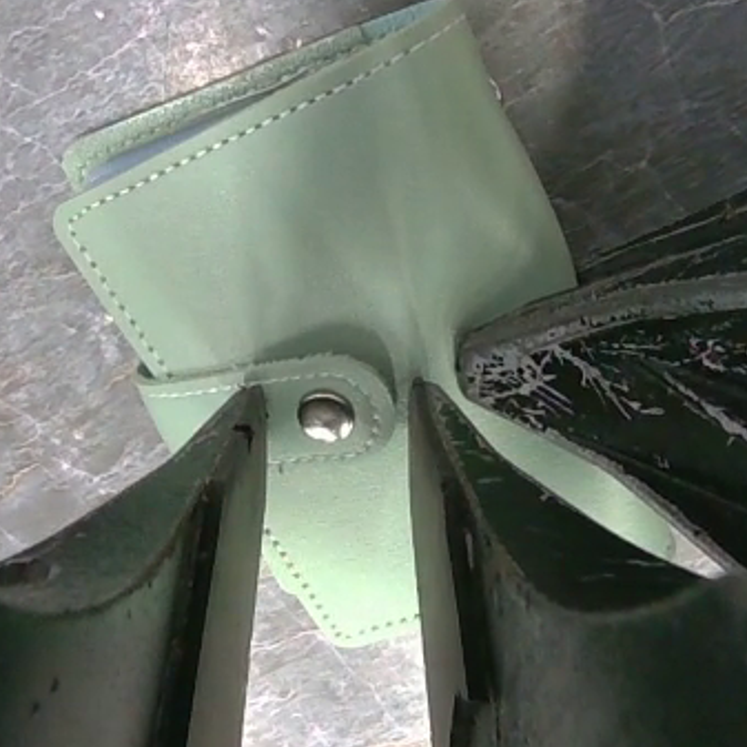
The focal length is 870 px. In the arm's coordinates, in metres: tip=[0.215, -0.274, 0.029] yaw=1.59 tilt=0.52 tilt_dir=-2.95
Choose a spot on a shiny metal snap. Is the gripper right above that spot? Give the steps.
Shiny metal snap: pixel (326, 417)
Spot straight below the gripper: (336, 412)
Gap right in the picture ≈ -0.002 m
Gap up in the picture ≈ -0.001 m
Picture right, in the arm's axes = (cos(yaw), sin(yaw)) = (cos(1.59), sin(1.59)) = (-0.019, 1.000)
Picture up, in the arm's axes = (-sin(yaw), cos(yaw)) = (-1.000, -0.019)
Move = gap right × picture right + gap up × picture up = -0.002 × (-0.019, 1.000) + (-0.001) × (-1.000, -0.019) = (0.001, -0.002) m
Target = tip + move = (0.215, -0.274) + (0.001, -0.002) = (0.216, -0.276) m
Distance to move = √(0.001² + (-0.002)²) = 0.002 m
Lined up (within 0.02 m)? 0.002 < 0.02, so yes
